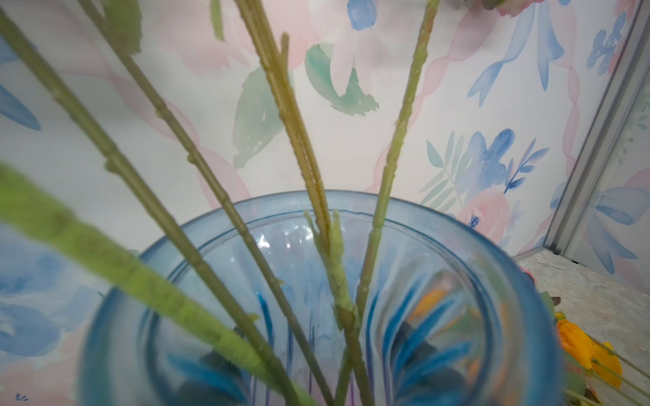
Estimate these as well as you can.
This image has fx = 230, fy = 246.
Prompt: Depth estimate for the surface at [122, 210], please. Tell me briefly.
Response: The depth is 18.3 cm.

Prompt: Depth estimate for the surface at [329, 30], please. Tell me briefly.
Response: The depth is 19.9 cm.

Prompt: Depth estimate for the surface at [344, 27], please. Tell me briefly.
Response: The depth is 20.3 cm.

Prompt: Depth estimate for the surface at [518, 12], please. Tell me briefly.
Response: The depth is 25.8 cm.

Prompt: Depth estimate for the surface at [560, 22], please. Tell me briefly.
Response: The depth is 29.6 cm.

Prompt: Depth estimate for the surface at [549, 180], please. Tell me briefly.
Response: The depth is 41.7 cm.

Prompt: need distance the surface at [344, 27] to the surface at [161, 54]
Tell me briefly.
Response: 14.9 cm or so.

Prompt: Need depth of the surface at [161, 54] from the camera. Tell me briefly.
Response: 16.2 cm, roughly.

